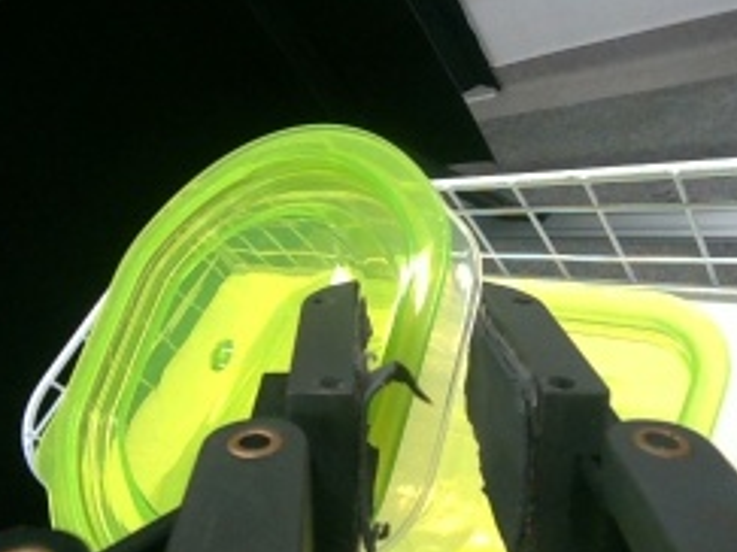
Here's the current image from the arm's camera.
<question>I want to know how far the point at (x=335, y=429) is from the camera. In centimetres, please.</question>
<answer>It's roughly 7.7 centimetres from the lens.</answer>
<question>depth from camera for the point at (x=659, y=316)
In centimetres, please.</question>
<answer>I'd estimate 16.0 centimetres.</answer>
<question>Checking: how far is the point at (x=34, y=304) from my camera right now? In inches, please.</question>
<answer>I'd estimate 43.0 inches.</answer>
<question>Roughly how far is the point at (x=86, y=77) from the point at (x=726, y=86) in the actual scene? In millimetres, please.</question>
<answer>It comes to 1278 millimetres.</answer>
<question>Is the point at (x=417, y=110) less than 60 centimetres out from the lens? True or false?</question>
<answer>false</answer>
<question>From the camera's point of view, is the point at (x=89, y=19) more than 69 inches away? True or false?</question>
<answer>false</answer>
